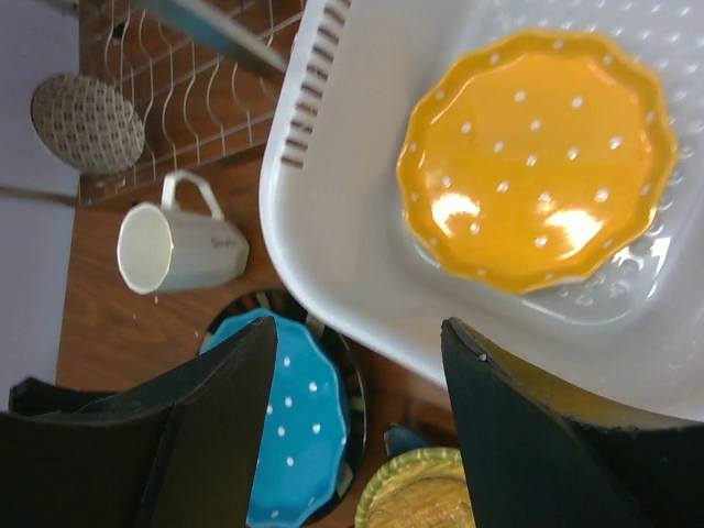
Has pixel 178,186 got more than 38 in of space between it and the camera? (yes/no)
no
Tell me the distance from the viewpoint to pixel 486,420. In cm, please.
about 9.6 cm
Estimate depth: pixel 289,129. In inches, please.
about 10.8 in
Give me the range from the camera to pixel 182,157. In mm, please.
about 489 mm
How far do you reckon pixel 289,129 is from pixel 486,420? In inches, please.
about 9.0 in
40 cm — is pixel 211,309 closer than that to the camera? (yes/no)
no
